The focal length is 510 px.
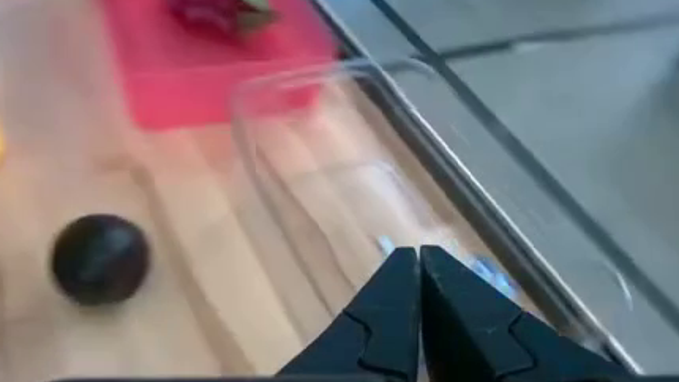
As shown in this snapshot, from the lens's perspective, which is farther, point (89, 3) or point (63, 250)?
point (89, 3)

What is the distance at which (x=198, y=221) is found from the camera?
1.316 ft

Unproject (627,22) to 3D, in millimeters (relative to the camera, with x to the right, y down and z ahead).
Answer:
(1600, -935, 2717)

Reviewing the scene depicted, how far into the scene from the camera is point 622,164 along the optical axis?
75.60 inches

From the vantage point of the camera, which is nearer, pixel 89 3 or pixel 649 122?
pixel 89 3

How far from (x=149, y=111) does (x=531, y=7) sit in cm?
263.8

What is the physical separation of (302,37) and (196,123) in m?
0.14

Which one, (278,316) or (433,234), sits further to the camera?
(433,234)

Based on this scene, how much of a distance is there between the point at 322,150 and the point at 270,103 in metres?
0.06

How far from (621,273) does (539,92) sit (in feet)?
2.91

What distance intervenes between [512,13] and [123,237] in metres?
2.59

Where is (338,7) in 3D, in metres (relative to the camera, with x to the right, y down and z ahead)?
(-0.001, -0.799, 2.233)

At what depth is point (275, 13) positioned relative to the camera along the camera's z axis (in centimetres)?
53.3

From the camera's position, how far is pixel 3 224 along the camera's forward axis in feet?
1.22

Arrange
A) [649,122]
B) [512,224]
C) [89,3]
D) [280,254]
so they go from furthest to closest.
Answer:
[649,122] → [89,3] → [512,224] → [280,254]

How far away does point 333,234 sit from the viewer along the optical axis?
1.367ft

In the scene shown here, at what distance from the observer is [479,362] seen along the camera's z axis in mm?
63

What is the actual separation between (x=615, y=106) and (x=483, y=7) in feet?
2.67

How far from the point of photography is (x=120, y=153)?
0.43 meters

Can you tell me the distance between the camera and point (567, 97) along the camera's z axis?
2.14 m

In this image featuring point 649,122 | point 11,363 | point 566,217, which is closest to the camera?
point 11,363

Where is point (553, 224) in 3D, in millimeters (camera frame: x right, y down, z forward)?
(707, 112, 1649)

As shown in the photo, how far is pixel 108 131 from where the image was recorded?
44.2cm
